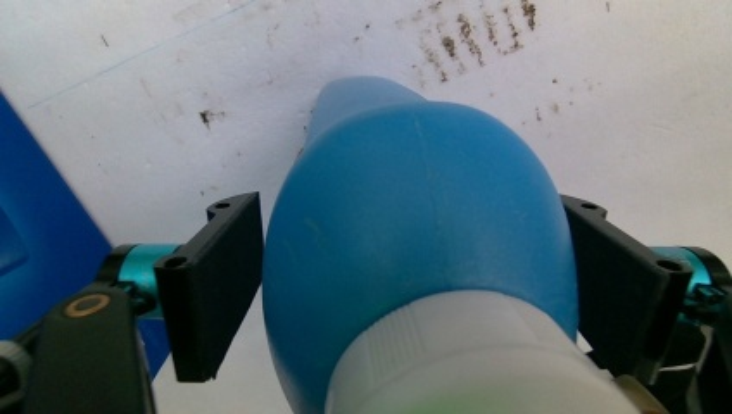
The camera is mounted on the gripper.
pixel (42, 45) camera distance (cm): 18
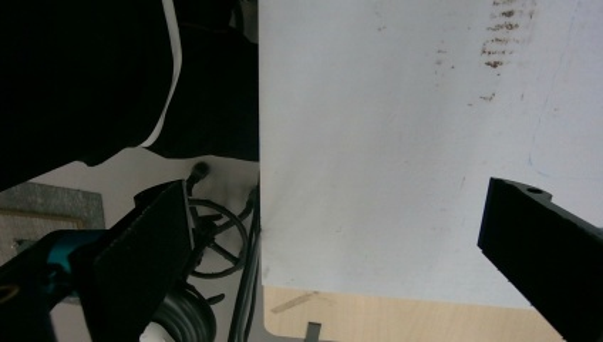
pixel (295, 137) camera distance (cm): 35
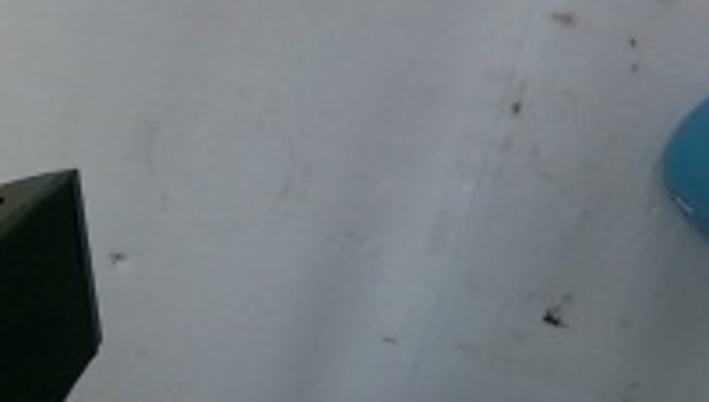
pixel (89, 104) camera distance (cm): 27
